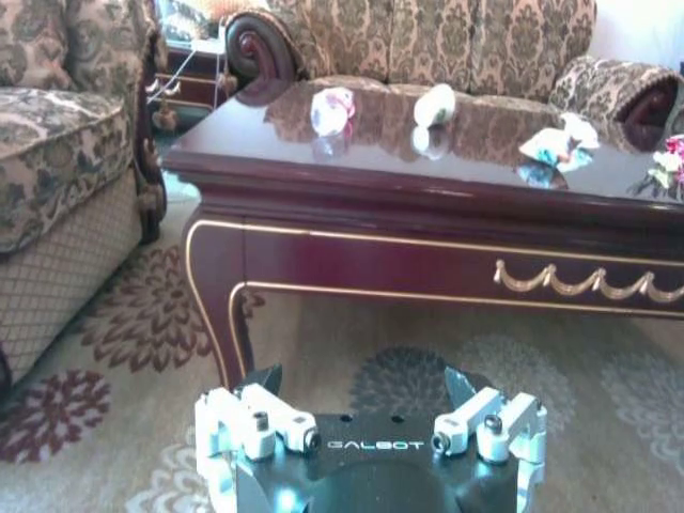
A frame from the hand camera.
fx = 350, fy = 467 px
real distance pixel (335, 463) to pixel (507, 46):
2539 mm
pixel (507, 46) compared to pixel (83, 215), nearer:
Pixel (83, 215)
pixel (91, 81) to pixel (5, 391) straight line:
738 mm
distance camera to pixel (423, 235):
670 mm
